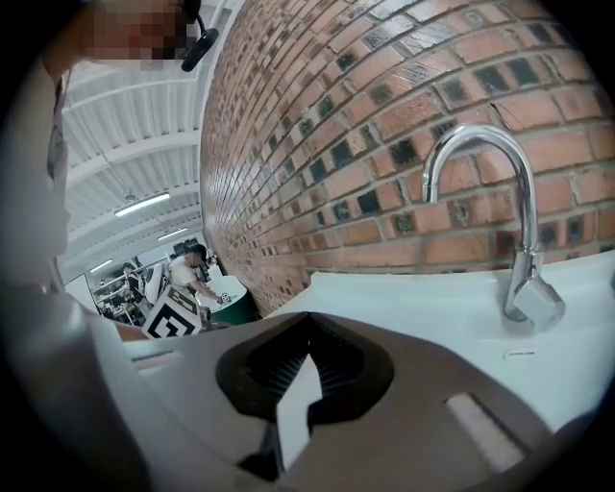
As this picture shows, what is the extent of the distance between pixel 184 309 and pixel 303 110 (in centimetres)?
48.3

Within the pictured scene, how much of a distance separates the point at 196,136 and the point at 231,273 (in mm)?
2358

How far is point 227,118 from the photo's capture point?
62.9cm

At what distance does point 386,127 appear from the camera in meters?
0.20

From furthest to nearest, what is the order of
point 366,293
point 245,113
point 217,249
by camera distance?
point 217,249 → point 245,113 → point 366,293

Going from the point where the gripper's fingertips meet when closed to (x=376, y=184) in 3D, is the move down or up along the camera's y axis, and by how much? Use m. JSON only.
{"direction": "up", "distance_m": 0.168}

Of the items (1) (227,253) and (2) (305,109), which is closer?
(2) (305,109)

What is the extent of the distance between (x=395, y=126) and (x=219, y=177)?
130.4cm

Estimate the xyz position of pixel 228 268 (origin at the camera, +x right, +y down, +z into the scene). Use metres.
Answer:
(-1.564, 0.503, 2.564)

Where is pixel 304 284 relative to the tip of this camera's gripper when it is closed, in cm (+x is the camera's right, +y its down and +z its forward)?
(-1.5, 13.0, 50.3)

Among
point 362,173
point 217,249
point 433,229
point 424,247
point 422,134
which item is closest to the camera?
point 422,134

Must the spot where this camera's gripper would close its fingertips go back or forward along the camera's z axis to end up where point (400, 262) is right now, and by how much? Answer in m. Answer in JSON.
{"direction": "forward", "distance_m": 0.170}

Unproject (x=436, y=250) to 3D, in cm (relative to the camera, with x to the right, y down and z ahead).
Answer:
(23.2, 1.4, 21.4)

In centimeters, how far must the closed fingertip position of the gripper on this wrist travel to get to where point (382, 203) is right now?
25.5

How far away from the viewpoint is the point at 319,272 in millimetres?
484

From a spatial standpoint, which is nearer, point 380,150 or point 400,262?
point 380,150

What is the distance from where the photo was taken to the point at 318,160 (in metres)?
0.33

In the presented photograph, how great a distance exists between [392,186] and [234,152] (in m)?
0.82

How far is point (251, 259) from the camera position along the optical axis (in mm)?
1095

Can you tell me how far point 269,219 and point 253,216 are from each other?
19.1 cm

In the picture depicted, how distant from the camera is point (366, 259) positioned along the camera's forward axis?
1.111ft

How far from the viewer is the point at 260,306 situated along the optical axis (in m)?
1.53

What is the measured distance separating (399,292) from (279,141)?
537 mm

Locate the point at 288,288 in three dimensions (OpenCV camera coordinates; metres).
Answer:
(-0.110, 0.247, 0.749)

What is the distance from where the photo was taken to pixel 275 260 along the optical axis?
744 millimetres

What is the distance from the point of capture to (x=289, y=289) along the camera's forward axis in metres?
0.74

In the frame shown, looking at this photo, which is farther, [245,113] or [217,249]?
[217,249]
